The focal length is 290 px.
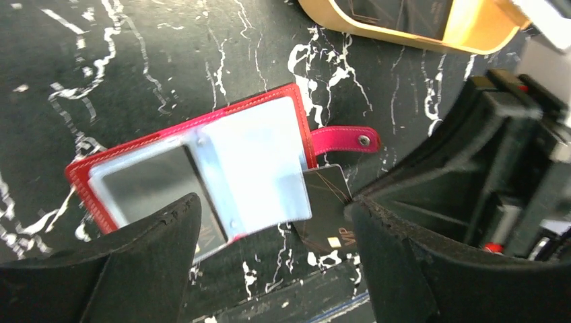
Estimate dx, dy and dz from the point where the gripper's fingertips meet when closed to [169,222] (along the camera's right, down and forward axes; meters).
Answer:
(-0.038, 0.004, -0.043)

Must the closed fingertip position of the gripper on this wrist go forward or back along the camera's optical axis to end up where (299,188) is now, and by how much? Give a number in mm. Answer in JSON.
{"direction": "forward", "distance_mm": 74}

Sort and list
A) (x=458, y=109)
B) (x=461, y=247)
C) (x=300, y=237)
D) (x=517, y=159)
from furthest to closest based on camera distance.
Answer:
(x=300, y=237) > (x=458, y=109) > (x=517, y=159) > (x=461, y=247)

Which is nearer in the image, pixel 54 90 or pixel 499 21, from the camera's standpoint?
pixel 54 90

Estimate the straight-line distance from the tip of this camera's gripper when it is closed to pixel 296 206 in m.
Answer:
0.085

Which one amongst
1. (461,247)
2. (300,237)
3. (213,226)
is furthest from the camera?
(300,237)

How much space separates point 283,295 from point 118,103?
22.8 centimetres

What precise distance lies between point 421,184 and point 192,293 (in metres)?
0.197

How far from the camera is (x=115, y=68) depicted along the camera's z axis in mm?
165

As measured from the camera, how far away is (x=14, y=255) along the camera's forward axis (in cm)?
17.7

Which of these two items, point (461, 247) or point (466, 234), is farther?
point (466, 234)

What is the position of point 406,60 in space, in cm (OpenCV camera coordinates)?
(10.8, -8.9, 24.7)

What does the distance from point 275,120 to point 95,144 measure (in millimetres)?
114

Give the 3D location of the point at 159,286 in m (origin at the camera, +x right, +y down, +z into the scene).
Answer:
(-0.041, 0.041, 0.097)

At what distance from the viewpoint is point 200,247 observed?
213mm

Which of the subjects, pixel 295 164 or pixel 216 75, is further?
pixel 295 164

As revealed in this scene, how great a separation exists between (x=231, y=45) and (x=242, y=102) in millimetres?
37

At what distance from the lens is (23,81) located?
15.0 cm

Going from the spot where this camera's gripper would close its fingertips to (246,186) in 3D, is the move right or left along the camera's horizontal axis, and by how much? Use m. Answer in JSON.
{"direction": "left", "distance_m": 0.022}

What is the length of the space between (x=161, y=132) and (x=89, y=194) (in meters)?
0.059

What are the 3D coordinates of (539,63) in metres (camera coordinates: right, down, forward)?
(0.132, -0.051, 0.146)

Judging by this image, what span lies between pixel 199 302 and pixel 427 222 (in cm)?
19.3

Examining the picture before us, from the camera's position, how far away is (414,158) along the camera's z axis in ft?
0.613

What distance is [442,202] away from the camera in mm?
182

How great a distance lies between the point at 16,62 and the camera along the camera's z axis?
0.481ft

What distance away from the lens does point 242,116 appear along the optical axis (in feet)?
0.653

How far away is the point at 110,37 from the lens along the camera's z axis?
0.521ft
